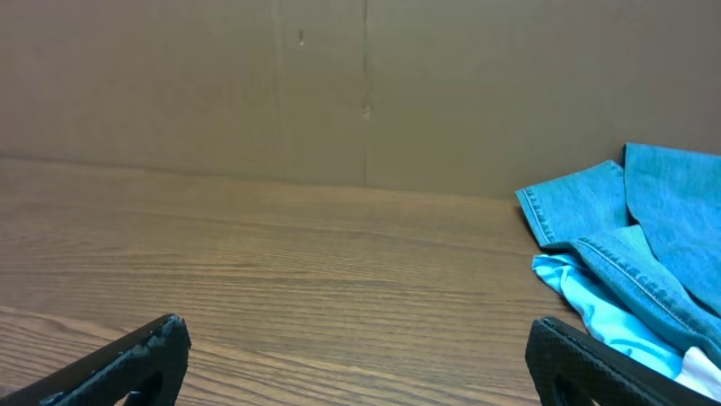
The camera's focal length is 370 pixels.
Q1. A stop to keep the denim at 651,258 from being dragged toward the gripper should go on which side of the denim at 651,258, right or left, in the camera's view? Format: JSON
A1. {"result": "left"}

Q2. Which side of the frame, left or right, is free of the light blue garment at 614,326? Format: JSON
A2. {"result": "left"}

